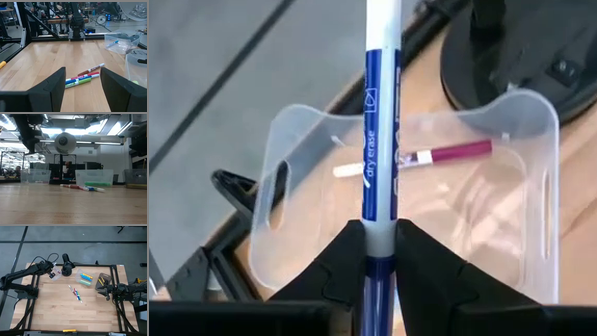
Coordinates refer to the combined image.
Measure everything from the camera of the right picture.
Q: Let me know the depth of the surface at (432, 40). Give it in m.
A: 0.327 m or so.
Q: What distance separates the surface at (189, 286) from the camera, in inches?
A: About 12.4 in.
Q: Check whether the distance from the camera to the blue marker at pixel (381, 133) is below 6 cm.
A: No
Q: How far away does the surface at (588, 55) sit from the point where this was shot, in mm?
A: Its depth is about 257 mm.
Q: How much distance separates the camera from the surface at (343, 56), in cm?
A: That's 136.6 cm.
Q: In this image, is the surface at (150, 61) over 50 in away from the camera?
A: Yes
